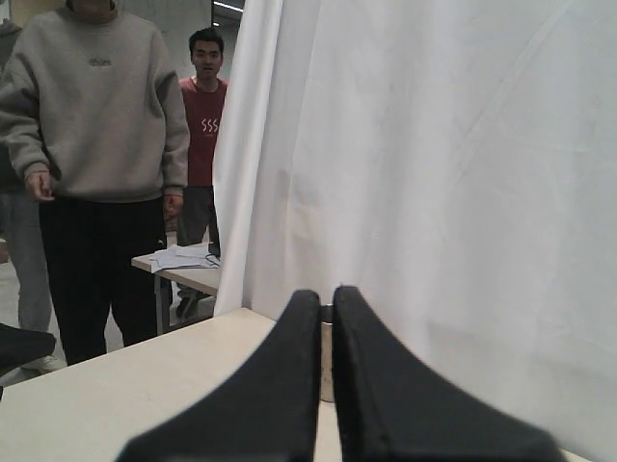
[INFO] farthest of the point at x=349, y=284 and the point at x=279, y=370: point at x=349, y=284
[INFO] the point at x=460, y=293 observed depth (cm): 80.4
[INFO] the point at x=464, y=300 depth value (cm): 80.1
